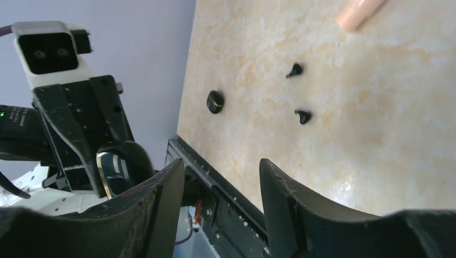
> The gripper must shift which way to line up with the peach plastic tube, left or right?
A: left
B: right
B
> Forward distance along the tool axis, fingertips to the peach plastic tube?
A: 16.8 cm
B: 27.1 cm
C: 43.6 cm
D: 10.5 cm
A
